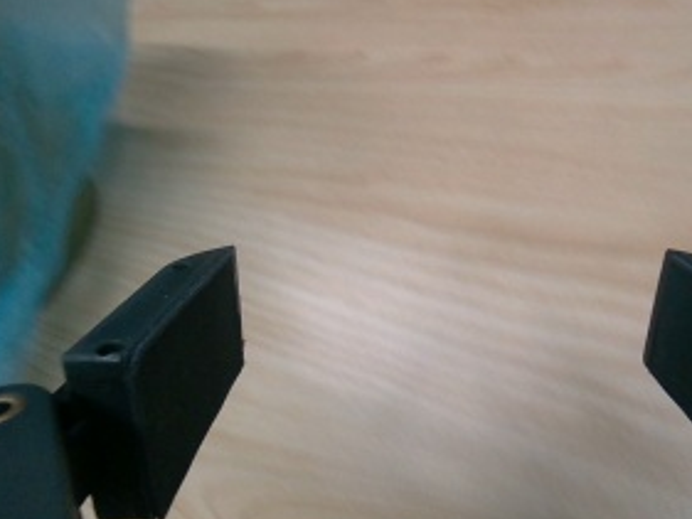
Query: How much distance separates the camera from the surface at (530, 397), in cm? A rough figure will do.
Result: Roughly 15 cm.
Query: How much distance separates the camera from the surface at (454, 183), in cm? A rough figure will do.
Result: Roughly 21 cm.
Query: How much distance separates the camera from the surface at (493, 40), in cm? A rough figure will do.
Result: Roughly 27 cm.
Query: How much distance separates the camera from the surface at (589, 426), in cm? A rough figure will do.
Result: Roughly 14 cm.
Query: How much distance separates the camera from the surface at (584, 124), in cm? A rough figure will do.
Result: Roughly 21 cm.
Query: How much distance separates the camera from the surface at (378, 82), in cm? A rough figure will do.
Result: Roughly 27 cm.
